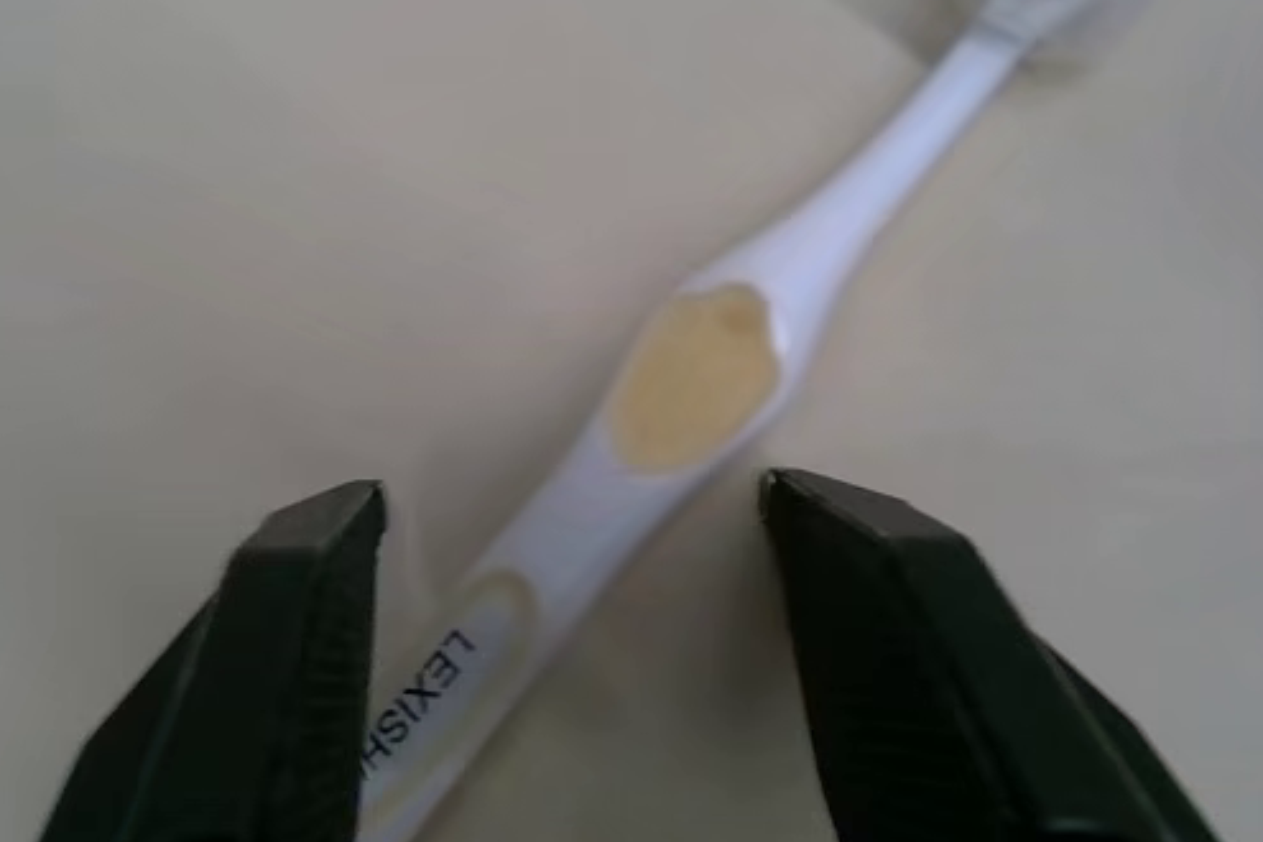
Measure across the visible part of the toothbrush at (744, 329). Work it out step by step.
Actual size ≈ 1.5 cm
Endpoints: (685, 284), (803, 374)
Apparent size = sqrt((803 - 685)^2 + (374 - 284)^2) = 148 px
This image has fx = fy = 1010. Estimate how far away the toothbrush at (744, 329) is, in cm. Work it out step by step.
Distance from the camera = focal length * actual size / apparent size = 1010 * 1.5 / 148 = 10.2 cm
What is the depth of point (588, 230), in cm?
11.3
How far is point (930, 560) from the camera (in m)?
0.072
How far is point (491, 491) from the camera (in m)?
0.108
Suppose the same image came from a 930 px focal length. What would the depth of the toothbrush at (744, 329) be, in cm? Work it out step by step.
Distance from the camera = focal length * actual size / apparent size = 930 * 1.5 / 148 = 9.4 cm
